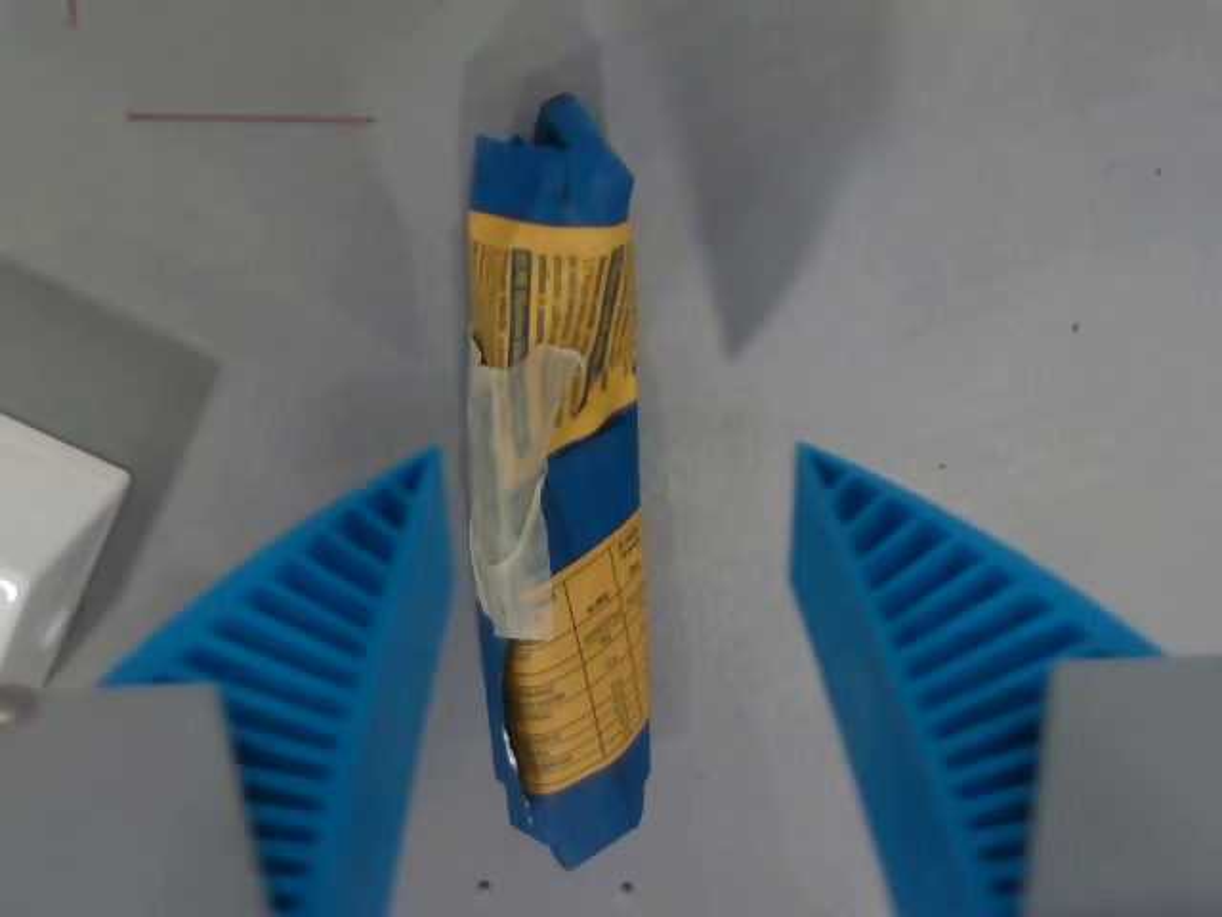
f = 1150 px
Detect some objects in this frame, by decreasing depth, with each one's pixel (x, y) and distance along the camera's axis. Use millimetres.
- white box: [60, 503], 224 mm
- blue and yellow wrapper: [552, 256], 192 mm

